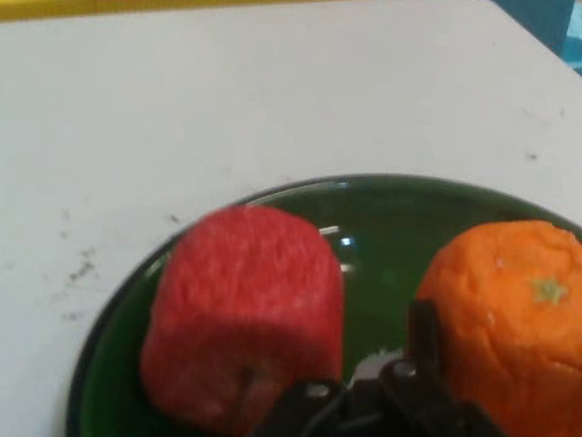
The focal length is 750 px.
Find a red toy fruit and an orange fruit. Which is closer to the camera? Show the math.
Red toy fruit: pixel (244, 311), depth: about 23.4 cm
Orange fruit: pixel (529, 324), depth: about 16.5 cm
Comparison: 16.5 < 23.4
Answer: orange fruit
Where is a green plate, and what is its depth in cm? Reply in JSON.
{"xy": [381, 224], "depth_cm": 34.7}
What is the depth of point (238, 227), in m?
0.261
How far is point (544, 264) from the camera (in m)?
0.181
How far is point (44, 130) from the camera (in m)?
0.406
